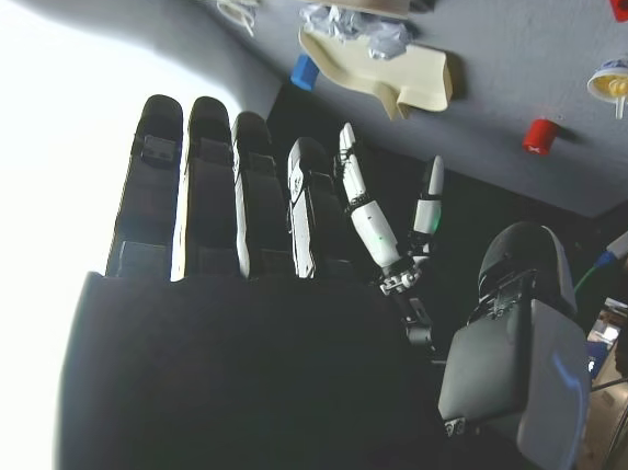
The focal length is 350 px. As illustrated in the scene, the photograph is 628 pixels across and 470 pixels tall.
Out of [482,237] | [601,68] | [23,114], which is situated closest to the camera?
[601,68]

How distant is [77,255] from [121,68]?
0.244 m

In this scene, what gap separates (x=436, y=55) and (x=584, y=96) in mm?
153

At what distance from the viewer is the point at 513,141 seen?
497 millimetres

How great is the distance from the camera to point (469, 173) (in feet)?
2.440

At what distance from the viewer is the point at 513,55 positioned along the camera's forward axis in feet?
1.042

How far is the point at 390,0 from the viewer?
243 mm

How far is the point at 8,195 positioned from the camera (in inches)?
15.03

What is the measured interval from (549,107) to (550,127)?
32 millimetres

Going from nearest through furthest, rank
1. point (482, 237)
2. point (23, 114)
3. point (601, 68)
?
point (601, 68)
point (23, 114)
point (482, 237)

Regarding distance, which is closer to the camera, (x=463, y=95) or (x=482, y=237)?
(x=463, y=95)

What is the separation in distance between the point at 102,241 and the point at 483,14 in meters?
0.514

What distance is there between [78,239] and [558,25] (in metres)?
0.562

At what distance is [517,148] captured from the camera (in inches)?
20.20

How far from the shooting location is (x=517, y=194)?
0.756 metres

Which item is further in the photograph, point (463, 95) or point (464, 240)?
point (464, 240)

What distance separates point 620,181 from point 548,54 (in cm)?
31.6

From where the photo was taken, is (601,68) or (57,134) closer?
(601,68)

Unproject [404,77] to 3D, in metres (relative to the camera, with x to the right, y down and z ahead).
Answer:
(0.116, -0.201, 0.450)

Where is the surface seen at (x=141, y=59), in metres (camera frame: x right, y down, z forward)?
(-0.214, -0.218, 0.447)

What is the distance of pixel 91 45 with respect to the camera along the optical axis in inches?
15.76

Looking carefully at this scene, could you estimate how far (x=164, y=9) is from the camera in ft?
1.453

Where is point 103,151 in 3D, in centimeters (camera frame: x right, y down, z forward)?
(-26.6, -10.5, 45.3)
